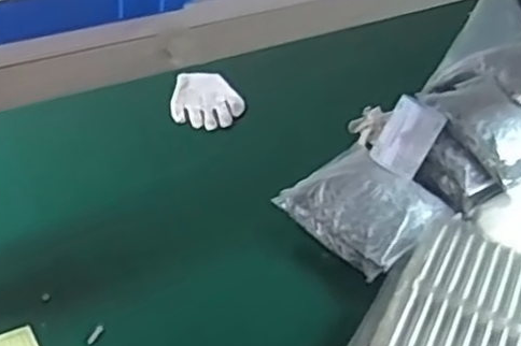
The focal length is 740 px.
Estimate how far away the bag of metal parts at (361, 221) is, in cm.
102.7
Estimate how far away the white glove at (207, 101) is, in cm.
130.0
